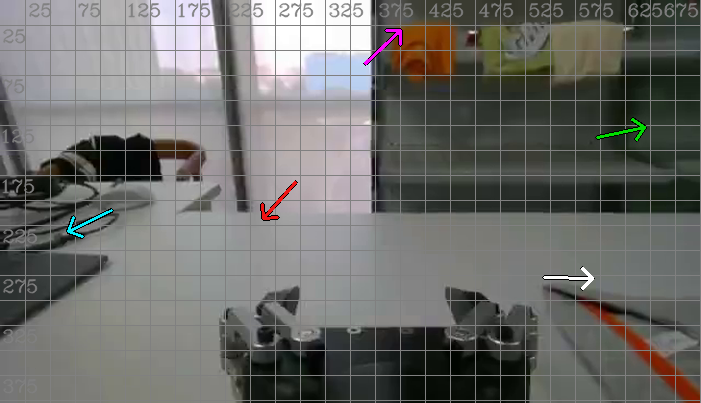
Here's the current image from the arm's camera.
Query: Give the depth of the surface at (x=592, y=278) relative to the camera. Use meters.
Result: Somewhere near 0.411 m.
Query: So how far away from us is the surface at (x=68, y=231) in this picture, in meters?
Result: 0.581 m, roughly.
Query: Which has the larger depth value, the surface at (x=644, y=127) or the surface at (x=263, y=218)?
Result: Looks like the surface at (x=644, y=127).
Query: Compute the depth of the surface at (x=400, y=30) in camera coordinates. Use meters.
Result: Approximately 1.036 m.
